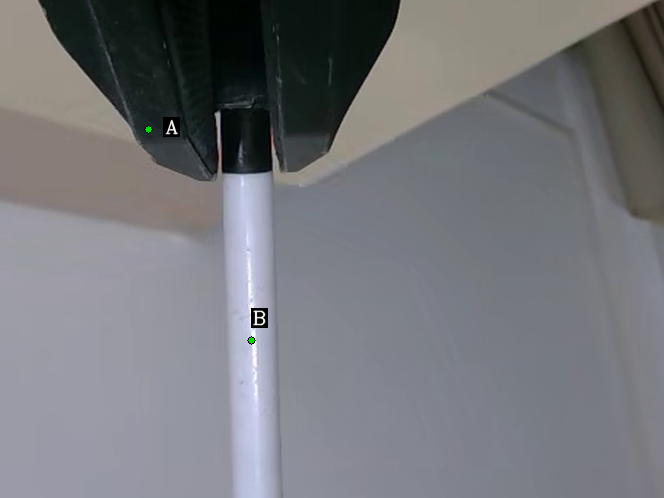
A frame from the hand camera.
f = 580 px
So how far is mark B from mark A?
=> 0.042 meters
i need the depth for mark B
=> 0.099 meters
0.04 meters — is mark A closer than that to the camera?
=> no
